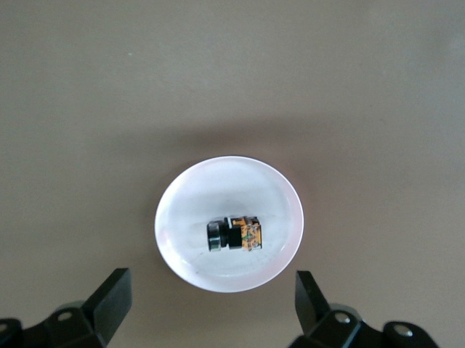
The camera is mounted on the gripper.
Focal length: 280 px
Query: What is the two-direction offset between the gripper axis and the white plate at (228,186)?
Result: 0.005 meters to the right, 0.024 meters up
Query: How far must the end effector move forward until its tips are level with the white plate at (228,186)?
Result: 0.191 meters
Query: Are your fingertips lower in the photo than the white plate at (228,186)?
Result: yes
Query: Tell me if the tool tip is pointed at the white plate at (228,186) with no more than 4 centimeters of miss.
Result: yes
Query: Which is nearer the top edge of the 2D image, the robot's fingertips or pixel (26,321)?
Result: the robot's fingertips
